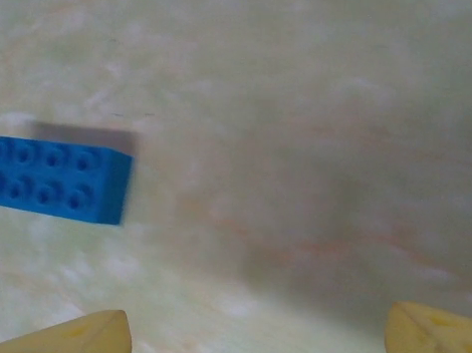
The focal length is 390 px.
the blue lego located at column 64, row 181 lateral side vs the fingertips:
Left
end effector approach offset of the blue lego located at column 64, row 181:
7.9 centimetres
